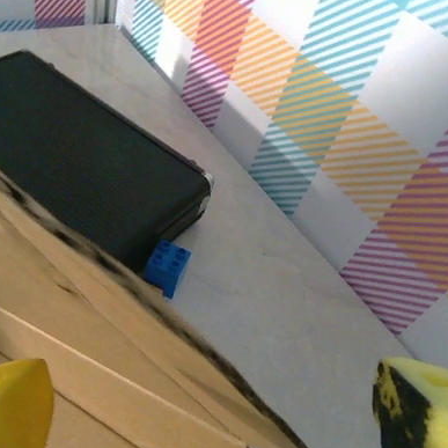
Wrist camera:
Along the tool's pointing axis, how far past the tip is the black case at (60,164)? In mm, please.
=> 334
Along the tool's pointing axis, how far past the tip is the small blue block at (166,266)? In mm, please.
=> 277
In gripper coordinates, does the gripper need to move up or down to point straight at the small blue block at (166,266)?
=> down
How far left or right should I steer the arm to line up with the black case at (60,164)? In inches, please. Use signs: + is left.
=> 5.5
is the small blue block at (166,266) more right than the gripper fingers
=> No.
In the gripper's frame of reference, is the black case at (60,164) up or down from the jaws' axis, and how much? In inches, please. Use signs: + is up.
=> -3.0
